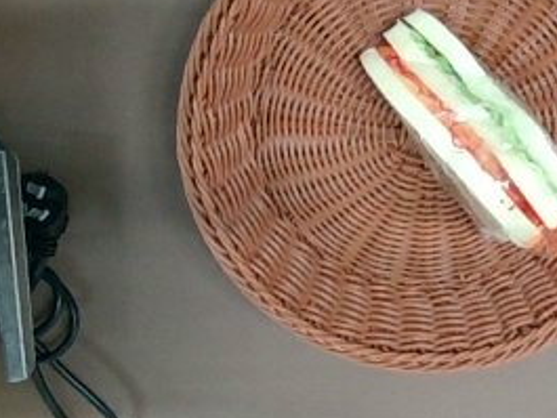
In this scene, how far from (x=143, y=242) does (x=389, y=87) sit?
8.51 inches

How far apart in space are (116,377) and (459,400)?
255 millimetres

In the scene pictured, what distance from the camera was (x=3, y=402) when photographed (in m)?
0.64

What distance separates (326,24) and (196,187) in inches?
4.86

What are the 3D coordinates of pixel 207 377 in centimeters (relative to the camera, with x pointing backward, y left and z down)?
(-60.7, 5.1, 12.5)

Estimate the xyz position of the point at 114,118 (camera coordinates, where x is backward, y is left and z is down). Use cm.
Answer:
(-54.2, 10.4, -5.8)

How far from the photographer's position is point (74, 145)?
1.813 feet

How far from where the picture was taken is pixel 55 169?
1.839 feet

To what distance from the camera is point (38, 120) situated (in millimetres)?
549

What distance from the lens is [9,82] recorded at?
21.37 inches

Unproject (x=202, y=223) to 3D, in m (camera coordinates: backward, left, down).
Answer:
(-0.499, 0.044, 0.009)

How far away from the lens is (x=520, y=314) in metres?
0.51

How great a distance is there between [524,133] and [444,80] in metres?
0.05

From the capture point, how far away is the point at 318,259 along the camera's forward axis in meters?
0.54

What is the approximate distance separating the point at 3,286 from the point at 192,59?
0.582ft

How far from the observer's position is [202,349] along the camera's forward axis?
599 mm

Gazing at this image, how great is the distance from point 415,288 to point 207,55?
207mm

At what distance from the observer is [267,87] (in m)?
0.51
